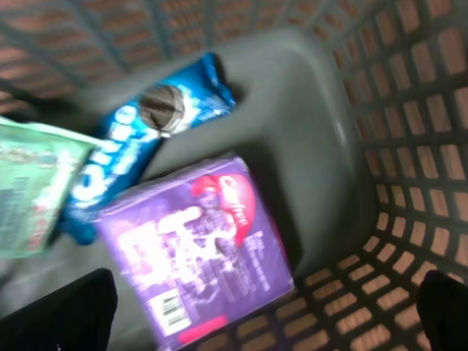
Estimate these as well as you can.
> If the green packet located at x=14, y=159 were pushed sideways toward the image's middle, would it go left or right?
right
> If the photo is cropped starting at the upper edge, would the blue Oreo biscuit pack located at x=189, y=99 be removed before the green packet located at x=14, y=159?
yes
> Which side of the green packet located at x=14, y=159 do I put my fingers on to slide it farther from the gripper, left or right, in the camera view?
right
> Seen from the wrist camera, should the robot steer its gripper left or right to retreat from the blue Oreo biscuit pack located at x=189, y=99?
right
